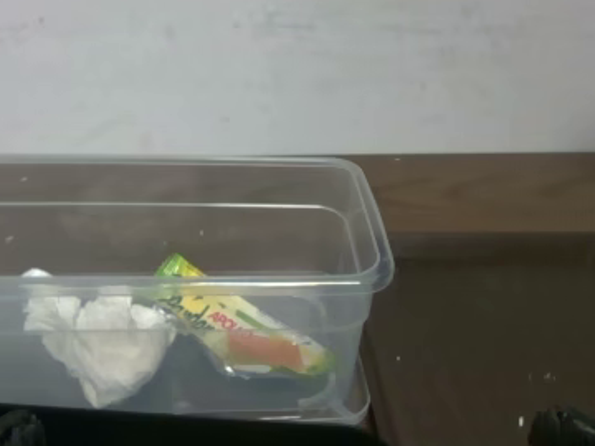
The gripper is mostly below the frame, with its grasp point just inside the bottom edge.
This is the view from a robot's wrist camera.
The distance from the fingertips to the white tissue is 183 mm.
